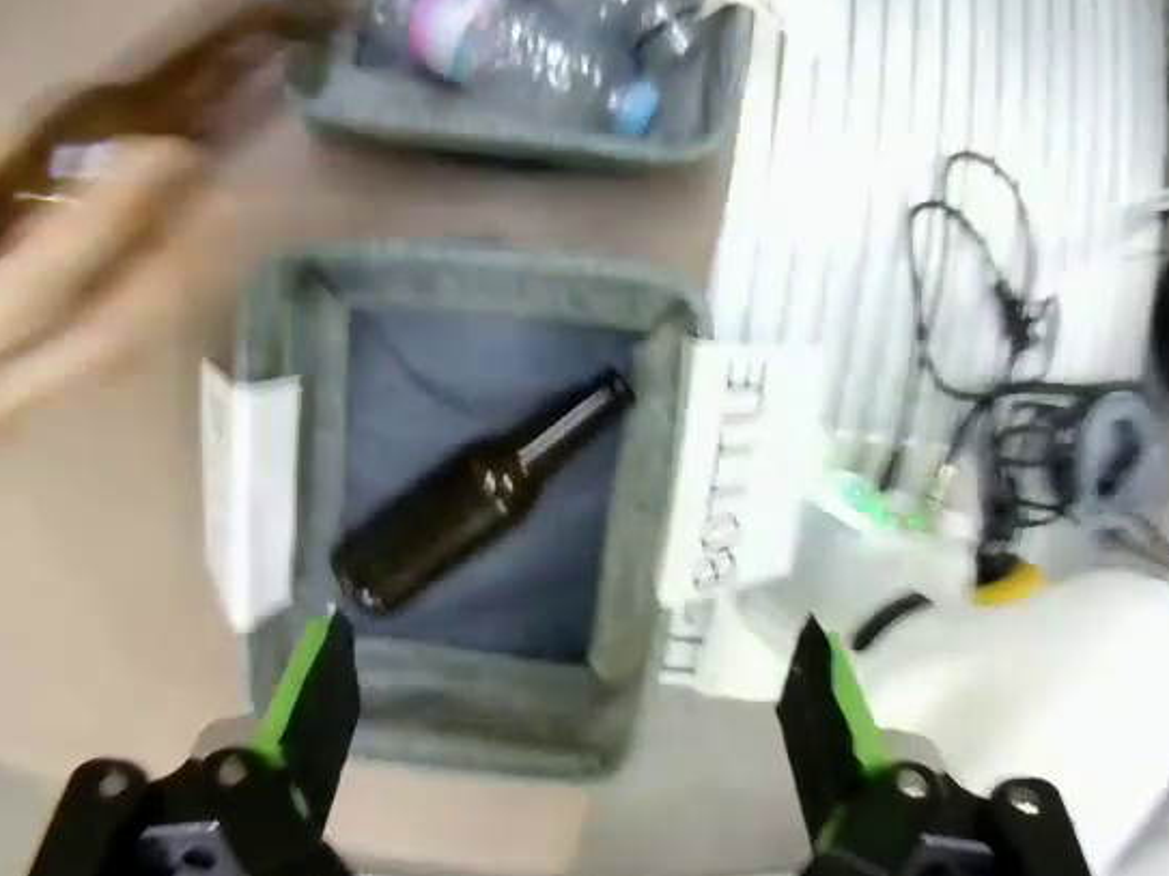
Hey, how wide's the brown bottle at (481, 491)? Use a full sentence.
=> The true width of the brown bottle at (481, 491) is 5.1 cm.
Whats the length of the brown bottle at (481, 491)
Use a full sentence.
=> The estimated length of the brown bottle at (481, 491) is 19.7 cm.
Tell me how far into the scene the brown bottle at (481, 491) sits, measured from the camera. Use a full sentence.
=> In camera coordinates, the brown bottle at (481, 491) has a depth of 41.9 cm.
